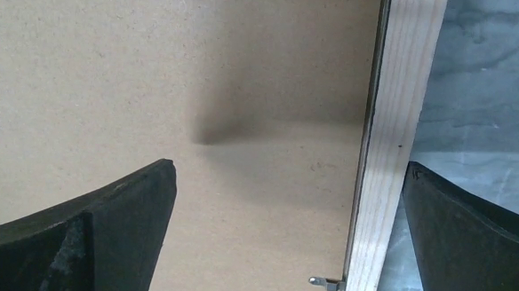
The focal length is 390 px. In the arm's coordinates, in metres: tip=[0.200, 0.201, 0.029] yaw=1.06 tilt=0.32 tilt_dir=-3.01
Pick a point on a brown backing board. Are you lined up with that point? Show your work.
Brown backing board: pixel (140, 37)
Spot straight below the gripper: (293, 148)
Gap right in the image ≈ -0.056 m
Gap up in the image ≈ 0.045 m
Image right, in the arm's axes = (cos(yaw), sin(yaw)) = (cos(1.06), sin(1.06)) = (0.489, 0.872)
Image up, in the arm's axes = (-sin(yaw), cos(yaw)) = (-0.872, 0.489)
Move = gap right × image right + gap up × image up = -0.056 × (0.489, 0.872) + 0.045 × (-0.872, 0.489) = (-0.067, -0.027) m
Target = tip + move = (0.200, 0.201) + (-0.067, -0.027) = (0.133, 0.174) m
Length of the move = √((-0.067)² + (-0.027)²) = 0.072 m
Lined up (within 0.02 m)? 0.072 ≥ 0.02, so no
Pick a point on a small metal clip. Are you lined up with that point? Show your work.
Small metal clip: pixel (334, 286)
Spot straight below the gripper: (293, 148)
Gap right in the image ≈ 0.022 m
Gap up in the image ≈ -0.093 m
Image right, in the arm's axes = (cos(yaw), sin(yaw)) = (cos(1.06), sin(1.06)) = (0.489, 0.872)
Image up, in the arm's axes = (-sin(yaw), cos(yaw)) = (-0.872, 0.489)
Move = gap right × image right + gap up × image up = 0.022 × (0.489, 0.872) + (-0.093) × (-0.872, 0.489) = (0.092, -0.026) m
Target = tip + move = (0.200, 0.201) + (0.092, -0.026) = (0.292, 0.175) m
Length of the move = √(0.092² + (-0.026)²) = 0.096 m
Lined up (within 0.02 m)? 0.096 ≥ 0.02, so no
